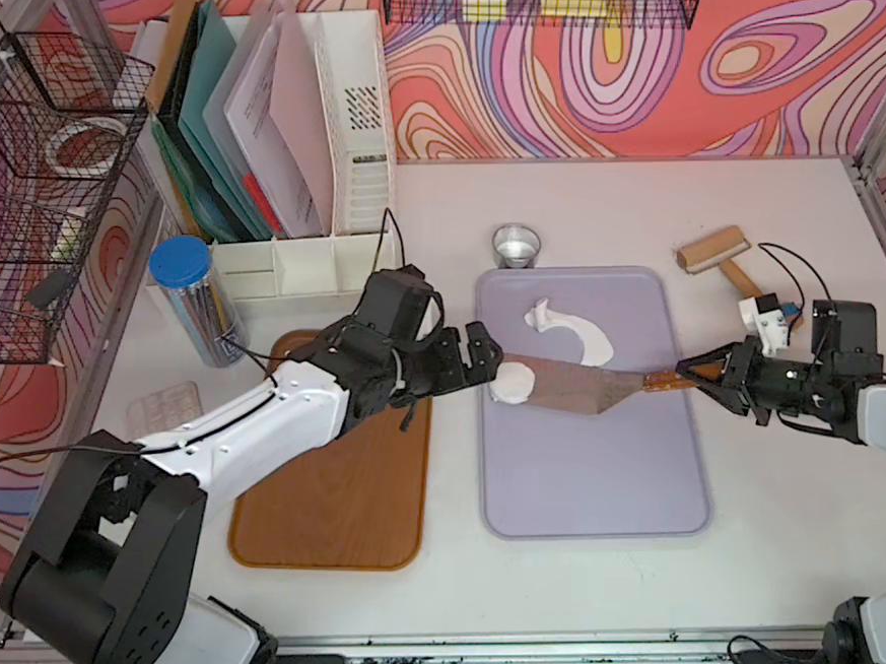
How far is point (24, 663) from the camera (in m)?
0.785
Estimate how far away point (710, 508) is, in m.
0.866
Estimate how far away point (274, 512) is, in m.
0.870
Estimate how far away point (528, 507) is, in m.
0.872
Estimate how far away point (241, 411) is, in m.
0.544
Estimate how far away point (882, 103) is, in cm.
118.7
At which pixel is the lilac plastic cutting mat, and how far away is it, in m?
(626, 470), 0.894 m
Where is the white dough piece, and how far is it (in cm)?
(596, 350), 100.0 cm
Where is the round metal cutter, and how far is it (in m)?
(515, 244), 1.114 m
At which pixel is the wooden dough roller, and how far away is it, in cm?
(716, 251), 109.7 cm
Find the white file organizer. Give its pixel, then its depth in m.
(347, 71), 1.097 m
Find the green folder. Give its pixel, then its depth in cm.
(229, 214), 97.4 cm
